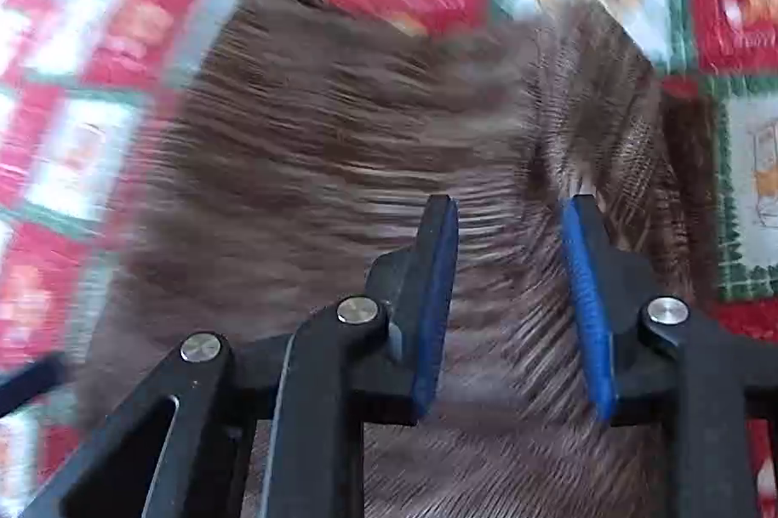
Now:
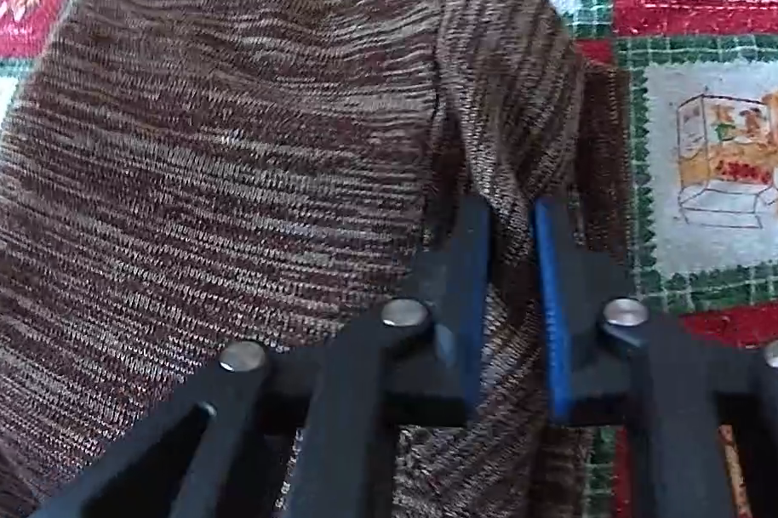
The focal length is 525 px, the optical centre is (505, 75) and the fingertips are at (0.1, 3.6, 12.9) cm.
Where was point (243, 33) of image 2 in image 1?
[374, 71]
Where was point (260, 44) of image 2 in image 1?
[389, 80]
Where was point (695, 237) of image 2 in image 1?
[770, 237]
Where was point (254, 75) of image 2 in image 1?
[385, 106]
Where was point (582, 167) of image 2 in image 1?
[678, 181]
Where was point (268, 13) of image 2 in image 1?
[396, 54]
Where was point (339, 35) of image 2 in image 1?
[461, 74]
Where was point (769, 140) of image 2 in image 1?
out of view
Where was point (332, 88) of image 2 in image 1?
[454, 117]
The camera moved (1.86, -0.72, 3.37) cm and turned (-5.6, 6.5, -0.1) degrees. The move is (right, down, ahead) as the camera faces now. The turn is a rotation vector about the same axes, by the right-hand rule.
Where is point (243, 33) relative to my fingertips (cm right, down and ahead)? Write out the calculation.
Same point in image 1: (374, 71)
Lens distortion: too large to triangulate
Depth by eye ≈ 15.4 cm
Right of the camera ≈ -8.4 cm
Down from the camera ≈ -1.4 cm
From the fingertips = (right, down, depth) - fingertips = (-8.4, -1.4, 15.4) - (0.1, 3.6, 12.9) = (-8.5, -5.0, 2.5) cm
Between the fingers? no
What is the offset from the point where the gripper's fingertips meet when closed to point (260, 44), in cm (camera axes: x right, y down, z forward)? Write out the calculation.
Same point in image 1: (389, 80)
Lens distortion: too large to triangulate
Depth by eye ≈ 15.3 cm
Right of the camera ≈ -7.8 cm
Down from the camera ≈ -1.0 cm
From the fingertips = (right, down, depth) - fingertips = (-7.8, -1.0, 15.3) - (0.1, 3.6, 12.9) = (-7.9, -4.6, 2.4) cm
Between the fingers? no
